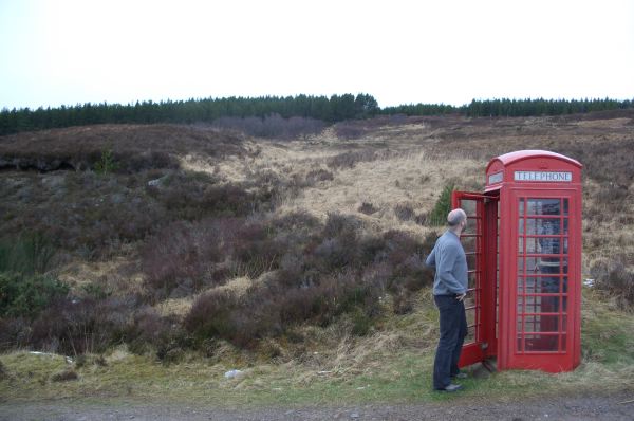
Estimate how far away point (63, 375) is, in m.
7.84
